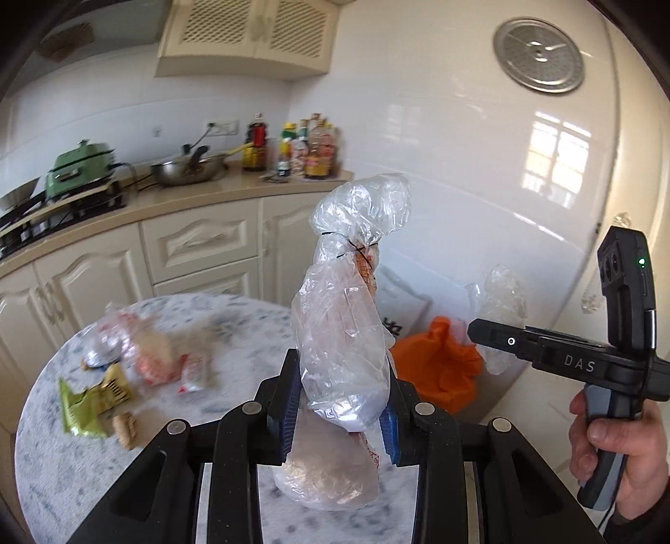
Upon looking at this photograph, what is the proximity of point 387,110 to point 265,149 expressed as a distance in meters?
0.583

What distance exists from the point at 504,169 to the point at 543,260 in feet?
0.917

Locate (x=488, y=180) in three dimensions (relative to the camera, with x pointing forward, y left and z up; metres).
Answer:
(0.625, -0.441, 0.331)

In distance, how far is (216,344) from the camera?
0.330m

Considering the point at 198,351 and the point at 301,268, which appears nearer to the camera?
the point at 198,351

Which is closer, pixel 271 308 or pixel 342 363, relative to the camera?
pixel 342 363

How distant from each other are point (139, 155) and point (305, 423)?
132.6 cm

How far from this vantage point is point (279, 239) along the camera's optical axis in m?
0.952

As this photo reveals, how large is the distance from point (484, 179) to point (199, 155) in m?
0.863

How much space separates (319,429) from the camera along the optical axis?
106 mm

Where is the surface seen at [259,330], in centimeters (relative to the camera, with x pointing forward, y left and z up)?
(36.5, 11.1, -5.3)

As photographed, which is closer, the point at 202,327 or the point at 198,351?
the point at 198,351

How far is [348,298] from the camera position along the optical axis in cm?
10.2

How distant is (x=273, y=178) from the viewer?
3.064ft

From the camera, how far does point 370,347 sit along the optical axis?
9.3cm

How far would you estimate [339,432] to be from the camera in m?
0.107

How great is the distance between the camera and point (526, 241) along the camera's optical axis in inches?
23.27

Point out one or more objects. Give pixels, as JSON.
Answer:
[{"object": "long clear plastic bag", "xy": [344, 317]}, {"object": "marbled round table", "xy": [50, 460]}]
